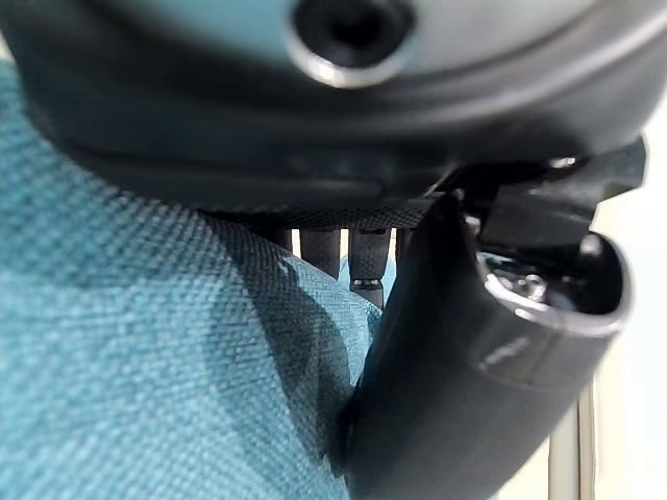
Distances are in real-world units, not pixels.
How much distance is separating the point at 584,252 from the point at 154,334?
81mm

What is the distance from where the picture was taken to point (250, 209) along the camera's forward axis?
0.07 m

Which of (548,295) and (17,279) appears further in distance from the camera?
(548,295)

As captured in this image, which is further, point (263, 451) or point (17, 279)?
point (263, 451)

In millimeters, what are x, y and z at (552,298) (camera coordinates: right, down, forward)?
(40, 7, 62)

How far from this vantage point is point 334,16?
0.04 m

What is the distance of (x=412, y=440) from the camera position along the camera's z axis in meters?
0.07

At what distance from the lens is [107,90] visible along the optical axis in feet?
0.14

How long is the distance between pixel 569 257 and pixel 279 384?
6.9cm

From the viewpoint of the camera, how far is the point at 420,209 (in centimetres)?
8.9

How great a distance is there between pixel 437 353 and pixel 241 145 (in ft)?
0.17

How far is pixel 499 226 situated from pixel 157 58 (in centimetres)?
6.1

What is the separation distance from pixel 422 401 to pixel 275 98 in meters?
0.07

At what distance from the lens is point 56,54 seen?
0.04m

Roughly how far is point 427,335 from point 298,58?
0.176ft

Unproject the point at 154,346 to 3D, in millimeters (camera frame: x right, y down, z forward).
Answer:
(-30, 13, 49)

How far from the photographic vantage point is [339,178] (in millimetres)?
56

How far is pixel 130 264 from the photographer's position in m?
0.05

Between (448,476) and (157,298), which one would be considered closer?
(157,298)

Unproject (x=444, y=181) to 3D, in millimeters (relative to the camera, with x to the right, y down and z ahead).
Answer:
(19, -16, 62)

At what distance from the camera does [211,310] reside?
0.202ft
